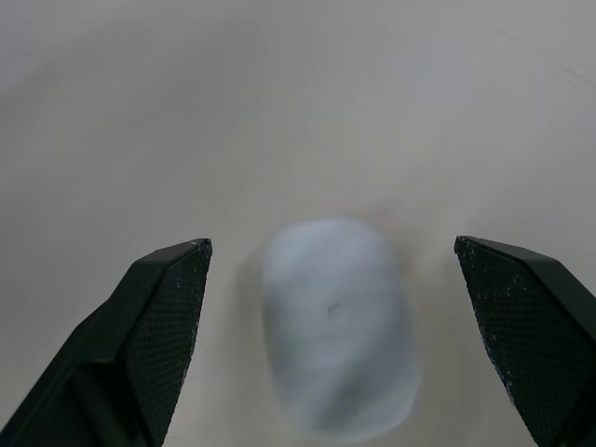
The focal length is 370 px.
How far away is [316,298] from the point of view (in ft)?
0.330

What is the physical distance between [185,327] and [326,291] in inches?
1.53

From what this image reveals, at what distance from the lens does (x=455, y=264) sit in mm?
105

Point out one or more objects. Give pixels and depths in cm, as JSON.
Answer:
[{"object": "white lid", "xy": [336, 327], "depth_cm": 9.7}]

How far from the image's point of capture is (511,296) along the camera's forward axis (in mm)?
74

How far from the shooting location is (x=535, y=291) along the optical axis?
2.63 inches

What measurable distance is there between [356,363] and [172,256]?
52mm

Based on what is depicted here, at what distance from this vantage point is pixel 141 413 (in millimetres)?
60

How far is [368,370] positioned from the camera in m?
0.091

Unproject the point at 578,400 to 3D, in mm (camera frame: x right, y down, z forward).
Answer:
(48, 30, 62)

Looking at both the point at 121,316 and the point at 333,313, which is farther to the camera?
the point at 333,313

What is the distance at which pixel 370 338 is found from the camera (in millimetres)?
95

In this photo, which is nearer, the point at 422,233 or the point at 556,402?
the point at 556,402

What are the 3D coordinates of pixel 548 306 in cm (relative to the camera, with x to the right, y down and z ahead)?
(4.4, 1.4, 6.4)

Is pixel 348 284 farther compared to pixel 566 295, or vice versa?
pixel 348 284

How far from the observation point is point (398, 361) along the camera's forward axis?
3.59 inches

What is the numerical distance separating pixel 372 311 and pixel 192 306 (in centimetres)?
4.7
